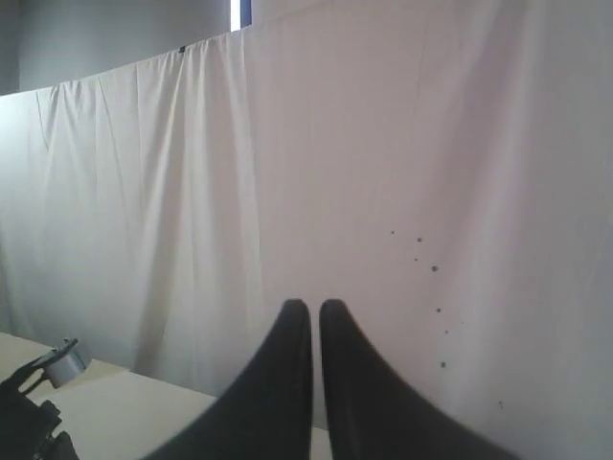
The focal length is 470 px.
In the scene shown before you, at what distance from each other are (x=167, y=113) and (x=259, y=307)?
65.2cm

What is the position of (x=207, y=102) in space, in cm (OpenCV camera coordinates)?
(-27.6, -30.3, 132.9)

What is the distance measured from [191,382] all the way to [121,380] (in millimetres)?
214

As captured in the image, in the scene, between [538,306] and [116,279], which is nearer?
[538,306]

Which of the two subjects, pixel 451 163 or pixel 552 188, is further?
pixel 451 163

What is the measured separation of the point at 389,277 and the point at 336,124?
0.361 metres

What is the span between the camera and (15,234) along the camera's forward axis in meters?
2.086

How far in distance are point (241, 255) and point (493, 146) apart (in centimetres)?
69.3

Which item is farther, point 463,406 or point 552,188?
point 463,406

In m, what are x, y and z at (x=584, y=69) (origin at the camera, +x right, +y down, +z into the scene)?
(0.456, -0.230, 0.779)

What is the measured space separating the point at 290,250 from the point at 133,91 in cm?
79.2

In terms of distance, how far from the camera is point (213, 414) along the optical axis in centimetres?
7.3

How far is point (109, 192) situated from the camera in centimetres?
163.8

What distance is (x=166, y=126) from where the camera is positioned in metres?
1.436

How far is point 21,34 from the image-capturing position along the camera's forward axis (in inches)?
88.06

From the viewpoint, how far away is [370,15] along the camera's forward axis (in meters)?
1.005

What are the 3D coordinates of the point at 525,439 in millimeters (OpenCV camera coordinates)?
(389, 406, 844)

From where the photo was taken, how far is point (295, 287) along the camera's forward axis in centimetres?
115.8

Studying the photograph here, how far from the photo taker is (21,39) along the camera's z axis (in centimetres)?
223.8

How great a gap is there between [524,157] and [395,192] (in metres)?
0.255

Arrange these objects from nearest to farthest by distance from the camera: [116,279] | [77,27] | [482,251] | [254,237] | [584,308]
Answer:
1. [584,308]
2. [482,251]
3. [254,237]
4. [116,279]
5. [77,27]

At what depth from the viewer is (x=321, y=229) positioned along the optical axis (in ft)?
3.628

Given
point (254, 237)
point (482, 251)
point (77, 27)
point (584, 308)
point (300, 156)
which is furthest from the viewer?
point (77, 27)
